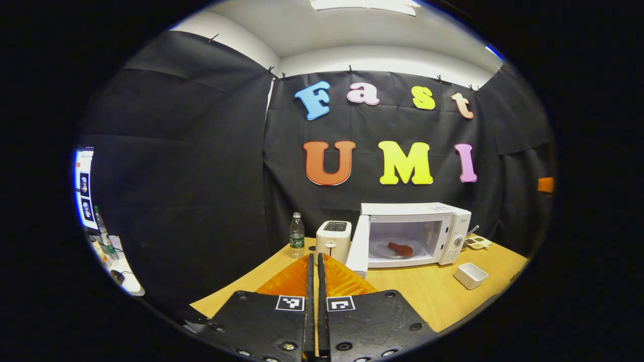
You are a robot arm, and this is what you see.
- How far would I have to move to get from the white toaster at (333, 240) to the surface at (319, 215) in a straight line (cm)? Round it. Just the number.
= 41
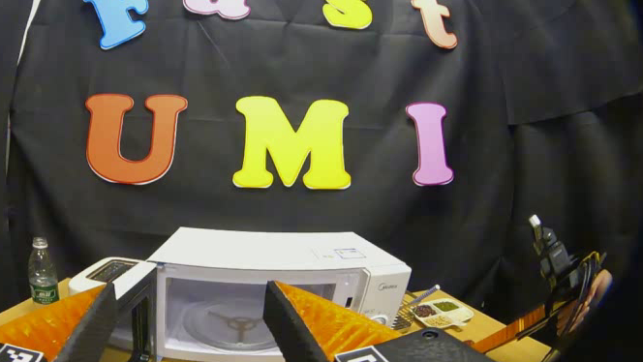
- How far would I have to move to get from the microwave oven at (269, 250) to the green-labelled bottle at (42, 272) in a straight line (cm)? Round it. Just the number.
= 42
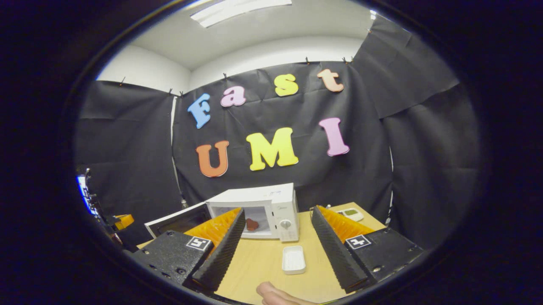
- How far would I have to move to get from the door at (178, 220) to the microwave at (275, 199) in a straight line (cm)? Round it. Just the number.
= 43
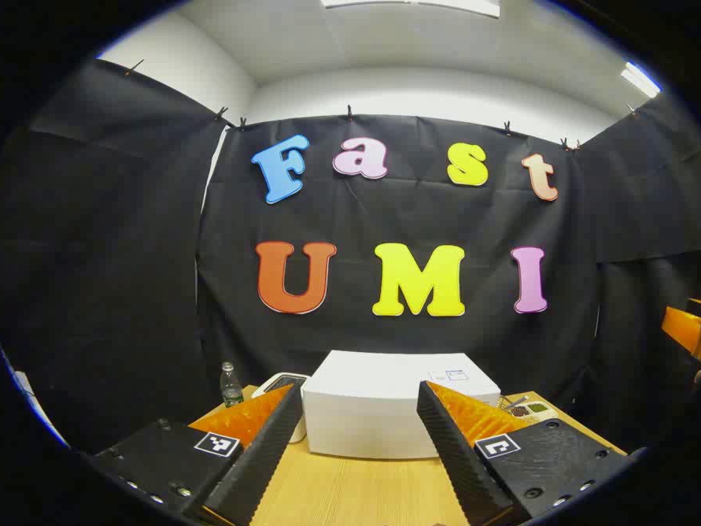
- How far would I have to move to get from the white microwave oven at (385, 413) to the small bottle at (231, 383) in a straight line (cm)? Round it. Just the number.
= 40
